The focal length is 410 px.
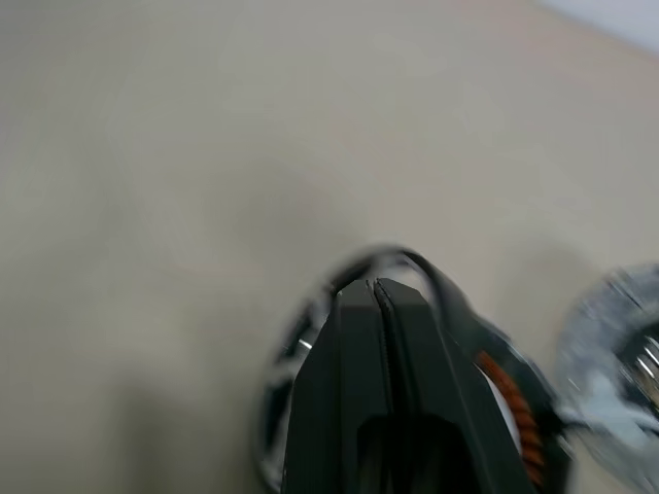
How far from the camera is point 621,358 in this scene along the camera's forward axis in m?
0.149

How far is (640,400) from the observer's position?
141mm

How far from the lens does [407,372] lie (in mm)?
61

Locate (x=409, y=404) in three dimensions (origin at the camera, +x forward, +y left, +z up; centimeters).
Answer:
(5.9, -1.2, -2.3)

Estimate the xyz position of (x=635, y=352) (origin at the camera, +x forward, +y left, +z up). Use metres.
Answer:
(0.149, -0.115, -0.039)

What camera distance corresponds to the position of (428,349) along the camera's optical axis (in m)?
0.065

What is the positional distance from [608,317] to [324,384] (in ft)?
0.475

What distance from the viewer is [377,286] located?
86 millimetres

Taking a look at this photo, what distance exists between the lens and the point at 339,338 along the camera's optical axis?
6.8 centimetres

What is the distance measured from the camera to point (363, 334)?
6.8 cm

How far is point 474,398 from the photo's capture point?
6.1 centimetres

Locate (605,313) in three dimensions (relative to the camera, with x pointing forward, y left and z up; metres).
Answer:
(0.157, -0.110, -0.026)

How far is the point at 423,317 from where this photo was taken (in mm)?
71
